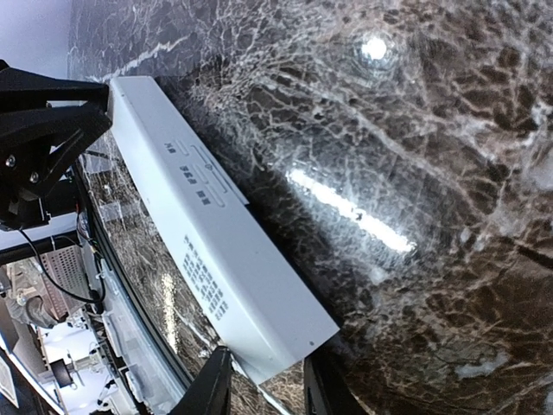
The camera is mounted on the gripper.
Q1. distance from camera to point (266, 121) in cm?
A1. 9.0

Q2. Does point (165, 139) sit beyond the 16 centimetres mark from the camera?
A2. No.

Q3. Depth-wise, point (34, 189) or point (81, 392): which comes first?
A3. point (34, 189)

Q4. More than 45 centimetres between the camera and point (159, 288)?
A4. No.

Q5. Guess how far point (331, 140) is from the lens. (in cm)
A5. 7.4

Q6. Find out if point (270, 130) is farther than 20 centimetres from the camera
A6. No.

